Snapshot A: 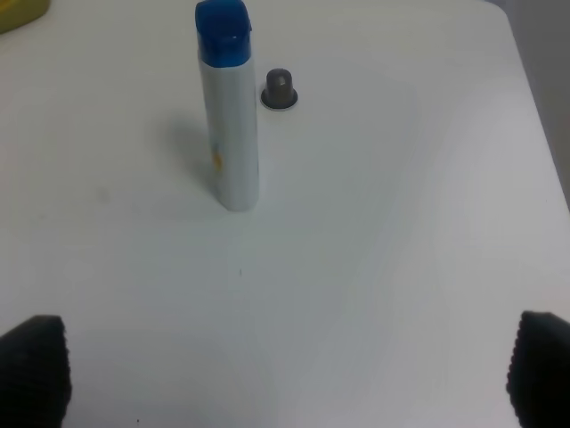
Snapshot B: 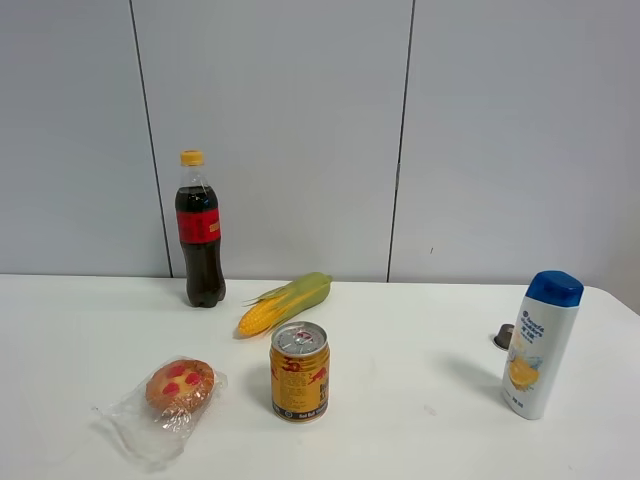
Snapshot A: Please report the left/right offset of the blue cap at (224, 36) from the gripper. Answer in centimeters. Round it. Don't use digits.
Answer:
Four centimetres left.
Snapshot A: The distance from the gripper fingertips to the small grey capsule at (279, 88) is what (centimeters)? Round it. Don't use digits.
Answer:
Forty-one centimetres.
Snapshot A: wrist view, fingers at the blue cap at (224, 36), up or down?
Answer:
Up.
